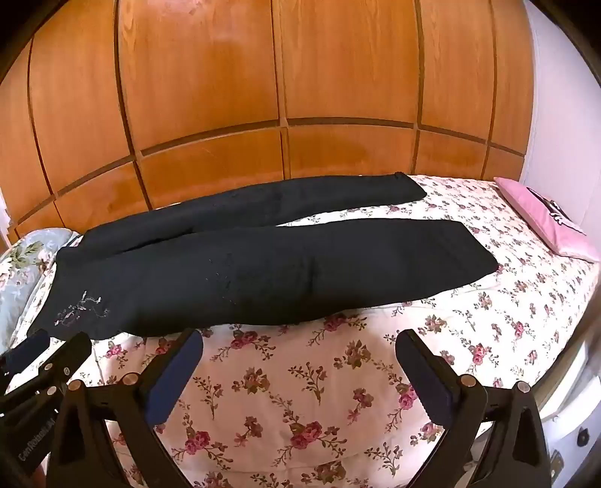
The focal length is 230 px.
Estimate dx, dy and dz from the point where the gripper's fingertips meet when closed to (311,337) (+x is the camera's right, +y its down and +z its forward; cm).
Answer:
(1.3, 4.0, 9.6)

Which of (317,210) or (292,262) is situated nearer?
(292,262)

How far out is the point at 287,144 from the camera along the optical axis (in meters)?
0.510

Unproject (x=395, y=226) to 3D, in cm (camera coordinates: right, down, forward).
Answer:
(15.9, -5.9, 34.9)

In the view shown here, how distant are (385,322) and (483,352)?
4.96 inches

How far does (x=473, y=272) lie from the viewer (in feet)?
0.860

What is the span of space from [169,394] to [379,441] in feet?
0.543

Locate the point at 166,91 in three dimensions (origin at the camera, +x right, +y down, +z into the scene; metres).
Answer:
(-0.299, -0.390, 0.354)

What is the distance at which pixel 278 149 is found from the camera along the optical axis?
0.512 meters

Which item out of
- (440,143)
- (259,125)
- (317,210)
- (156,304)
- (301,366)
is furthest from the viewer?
(440,143)

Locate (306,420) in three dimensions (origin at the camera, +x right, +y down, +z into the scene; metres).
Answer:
(0.007, 0.132, 0.159)

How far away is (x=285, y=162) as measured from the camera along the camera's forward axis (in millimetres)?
538

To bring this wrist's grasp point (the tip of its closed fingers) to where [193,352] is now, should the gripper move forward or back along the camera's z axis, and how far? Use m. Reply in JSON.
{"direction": "back", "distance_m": 0.032}

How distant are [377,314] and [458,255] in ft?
0.591

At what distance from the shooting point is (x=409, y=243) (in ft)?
1.042

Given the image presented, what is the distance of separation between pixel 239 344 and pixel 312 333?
0.077 m

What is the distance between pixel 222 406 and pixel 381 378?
0.146 metres

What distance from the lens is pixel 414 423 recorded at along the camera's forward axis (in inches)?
5.61

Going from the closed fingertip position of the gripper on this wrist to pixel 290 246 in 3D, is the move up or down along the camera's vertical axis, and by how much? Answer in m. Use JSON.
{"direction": "up", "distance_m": 0.059}

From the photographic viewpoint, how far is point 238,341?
22.6cm

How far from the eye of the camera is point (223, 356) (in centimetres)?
21.1

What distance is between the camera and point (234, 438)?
0.480 ft

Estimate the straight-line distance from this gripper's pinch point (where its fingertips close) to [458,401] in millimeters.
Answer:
94

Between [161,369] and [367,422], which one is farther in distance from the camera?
[367,422]

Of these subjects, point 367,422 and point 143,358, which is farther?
point 143,358

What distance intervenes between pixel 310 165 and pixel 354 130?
151mm

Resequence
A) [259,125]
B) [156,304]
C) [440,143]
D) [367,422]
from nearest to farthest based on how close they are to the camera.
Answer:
[367,422] → [156,304] → [259,125] → [440,143]
